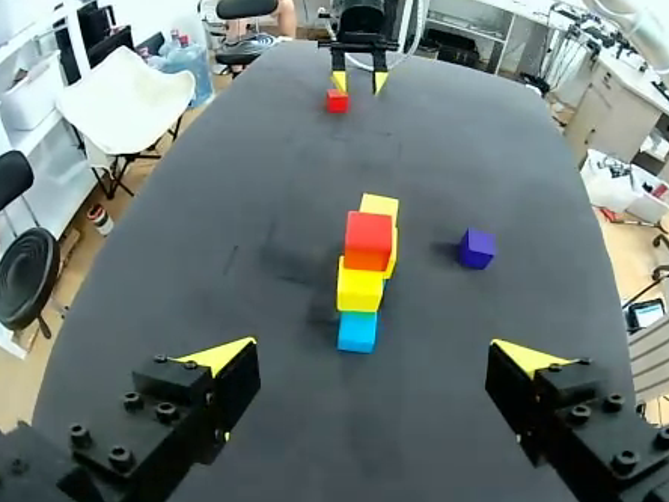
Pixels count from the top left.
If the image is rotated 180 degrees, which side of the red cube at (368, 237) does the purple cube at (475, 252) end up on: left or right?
Left.
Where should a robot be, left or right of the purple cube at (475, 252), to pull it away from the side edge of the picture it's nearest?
Left.
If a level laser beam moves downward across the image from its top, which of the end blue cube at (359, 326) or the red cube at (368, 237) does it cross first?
The red cube.
